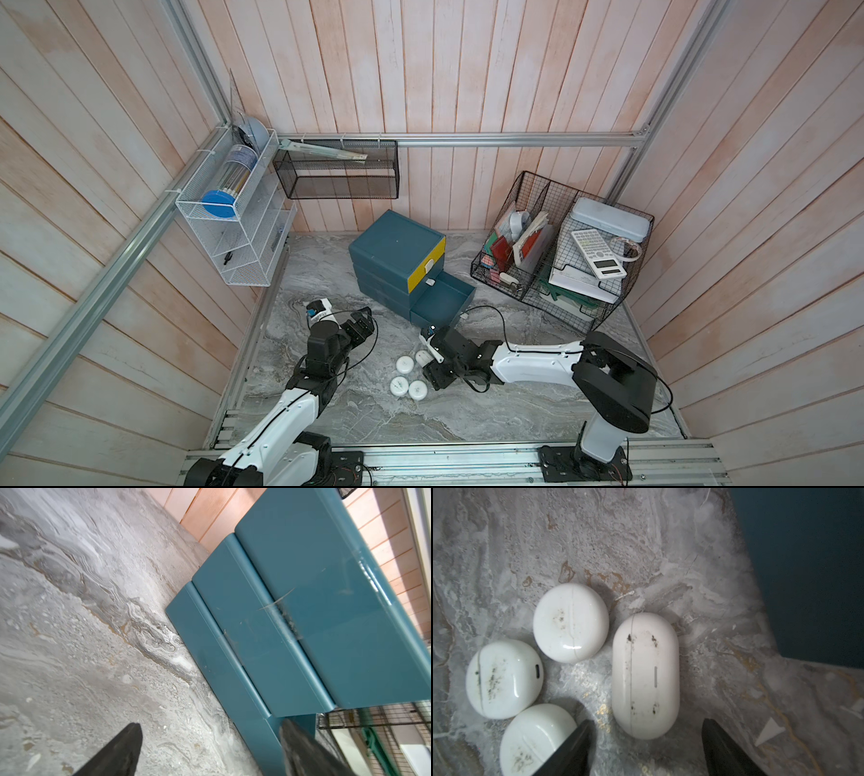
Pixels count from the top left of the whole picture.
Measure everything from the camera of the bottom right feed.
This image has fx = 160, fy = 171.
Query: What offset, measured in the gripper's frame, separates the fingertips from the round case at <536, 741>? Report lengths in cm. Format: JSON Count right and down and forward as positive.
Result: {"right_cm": -6.8, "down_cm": 0.9, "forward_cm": -0.3}
